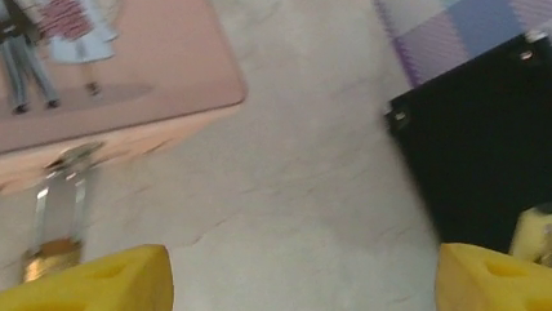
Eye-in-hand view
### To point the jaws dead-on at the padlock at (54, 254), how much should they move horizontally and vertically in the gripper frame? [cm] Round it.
It's 13 cm to the left and 13 cm down.

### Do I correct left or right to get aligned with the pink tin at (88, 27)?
The answer is left.

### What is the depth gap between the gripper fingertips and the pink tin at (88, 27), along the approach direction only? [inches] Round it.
Approx. 7 in.

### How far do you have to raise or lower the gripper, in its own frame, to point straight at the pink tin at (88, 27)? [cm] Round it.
The gripper should go 2 cm down.

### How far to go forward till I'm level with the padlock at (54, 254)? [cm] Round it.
Something like 13 cm.

